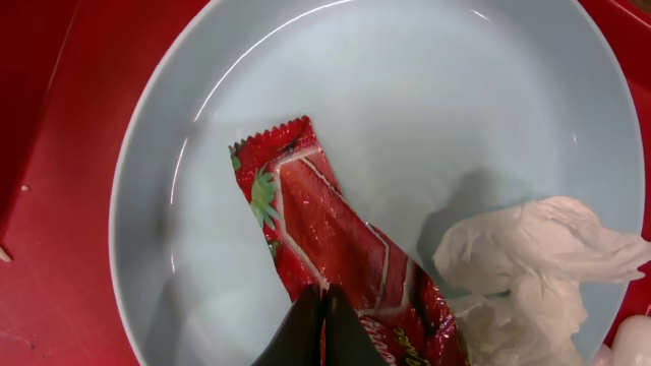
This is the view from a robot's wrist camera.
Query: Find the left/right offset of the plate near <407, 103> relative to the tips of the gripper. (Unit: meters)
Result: 0.031 meters right
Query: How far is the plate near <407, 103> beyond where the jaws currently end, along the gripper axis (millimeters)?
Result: 55 millimeters
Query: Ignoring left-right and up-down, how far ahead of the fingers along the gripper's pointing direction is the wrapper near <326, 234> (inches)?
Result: 0.8 inches
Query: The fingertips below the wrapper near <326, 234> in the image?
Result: yes
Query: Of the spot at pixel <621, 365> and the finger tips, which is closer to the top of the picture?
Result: the finger tips
